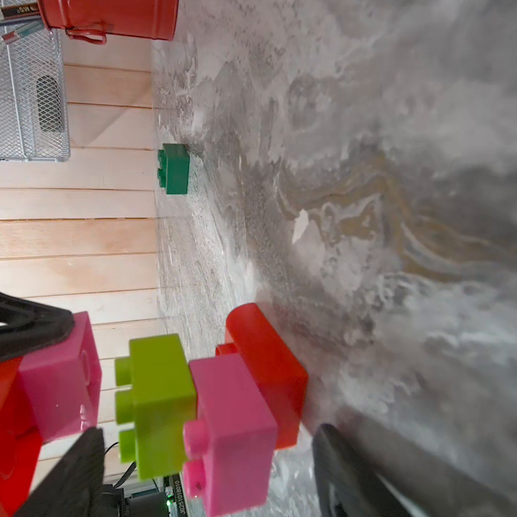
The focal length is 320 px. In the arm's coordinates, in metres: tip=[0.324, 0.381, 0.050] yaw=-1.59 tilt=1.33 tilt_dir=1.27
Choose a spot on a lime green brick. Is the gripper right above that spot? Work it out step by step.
Lime green brick: pixel (160, 410)
Spot straight below the gripper: (213, 445)
Error right in the image ≈ -0.005 m
Error up in the image ≈ 0.010 m
Image right, in the arm's axes = (cos(yaw), sin(yaw)) = (cos(-1.59), sin(-1.59)) = (-0.019, -1.000)
Image up, in the arm's axes = (-sin(yaw), cos(yaw)) = (1.000, -0.019)
Move = error right · image right + error up · image up = -0.005 · (-0.019, -1.000) + 0.010 · (1.000, -0.019) = (0.010, 0.005) m
Goal = tip + move = (0.324, 0.381) + (0.010, 0.005) = (0.334, 0.386) m
Length of the move = √(0.010² + 0.005²) = 0.011 m
Lined up (within 0.02 m)? 0.011 < 0.02, so yes
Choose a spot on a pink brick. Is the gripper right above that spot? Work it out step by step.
Pink brick: pixel (231, 436)
Spot straight below the gripper: (213, 445)
Error right in the image ≈ 0.009 m
Error up in the image ≈ 0.009 m
Image right, in the arm's axes = (cos(yaw), sin(yaw)) = (cos(-1.59), sin(-1.59)) = (-0.019, -1.000)
Image up, in the arm's axes = (-sin(yaw), cos(yaw)) = (1.000, -0.019)
Move = error right · image right + error up · image up = 0.009 · (-0.019, -1.000) + 0.009 · (1.000, -0.019) = (0.009, -0.009) m
Goal = tip + move = (0.324, 0.381) + (0.009, -0.009) = (0.333, 0.372) m
Length of the move = √(0.009² + (-0.009)²) = 0.013 m
Lined up (within 0.02 m)? 0.013 < 0.02, so yes
